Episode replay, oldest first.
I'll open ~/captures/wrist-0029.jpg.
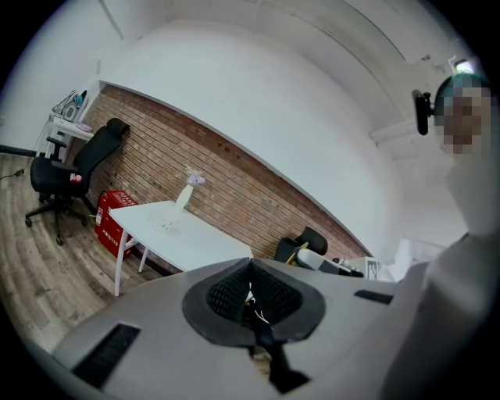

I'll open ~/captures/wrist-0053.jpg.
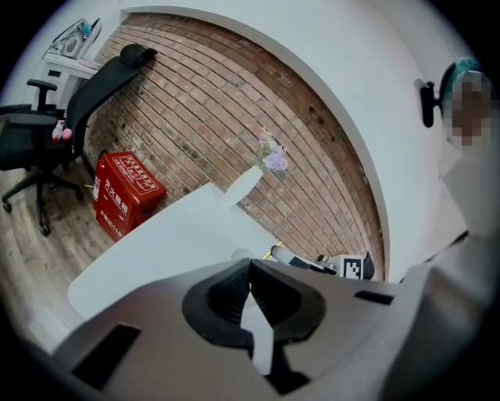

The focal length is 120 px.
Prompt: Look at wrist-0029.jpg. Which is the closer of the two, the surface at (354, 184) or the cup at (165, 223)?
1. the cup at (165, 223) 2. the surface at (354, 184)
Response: 1. the cup at (165, 223)

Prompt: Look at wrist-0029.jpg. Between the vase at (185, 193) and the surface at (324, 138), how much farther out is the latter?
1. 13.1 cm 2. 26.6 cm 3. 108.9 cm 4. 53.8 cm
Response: 1. 13.1 cm

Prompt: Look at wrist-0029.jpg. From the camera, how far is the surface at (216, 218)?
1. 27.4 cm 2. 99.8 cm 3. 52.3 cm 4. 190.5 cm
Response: 2. 99.8 cm

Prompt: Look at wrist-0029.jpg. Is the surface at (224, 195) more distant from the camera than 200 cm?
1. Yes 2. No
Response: 2. No

